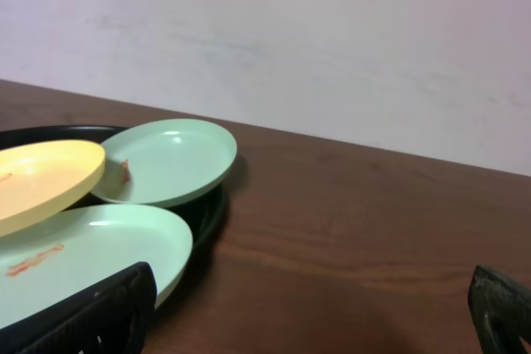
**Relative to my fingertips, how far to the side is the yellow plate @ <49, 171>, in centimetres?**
30.0 centimetres to the left

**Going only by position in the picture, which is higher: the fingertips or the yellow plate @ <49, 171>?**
the yellow plate @ <49, 171>

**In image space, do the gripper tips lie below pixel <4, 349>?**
no

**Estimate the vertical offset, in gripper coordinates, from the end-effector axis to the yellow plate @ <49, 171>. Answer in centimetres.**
7.6 centimetres down

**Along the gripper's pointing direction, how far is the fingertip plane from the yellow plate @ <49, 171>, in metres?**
approx. 0.259 metres

